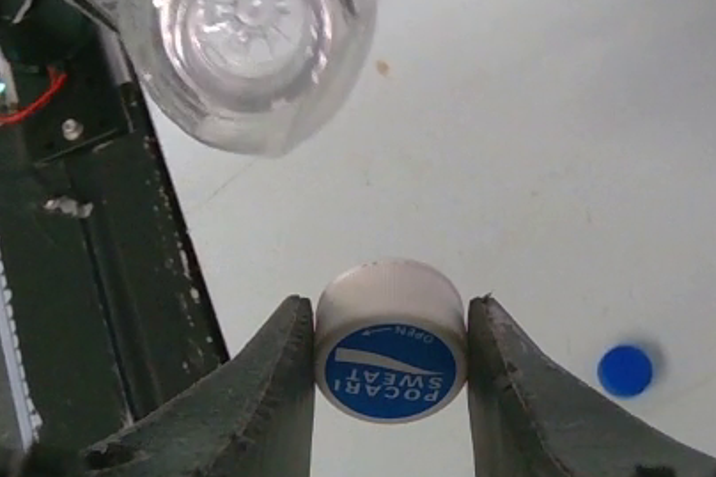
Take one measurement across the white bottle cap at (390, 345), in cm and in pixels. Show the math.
Physical size: about 3.0 cm
Opposite edges: (390, 261), (390, 422)
Apparent size = 422 - 261 = 161 px
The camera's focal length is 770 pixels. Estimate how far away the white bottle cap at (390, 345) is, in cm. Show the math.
Depth = focal length * physical size / apparent size = 770 * 3.0 / 161 = 14.3 cm
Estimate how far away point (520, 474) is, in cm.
8.2
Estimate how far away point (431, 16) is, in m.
0.556
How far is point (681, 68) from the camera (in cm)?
52.1
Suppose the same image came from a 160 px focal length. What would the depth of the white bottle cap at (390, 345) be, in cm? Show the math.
Depth = focal length * physical size / apparent size = 160 * 3.0 / 161 = 3.0 cm
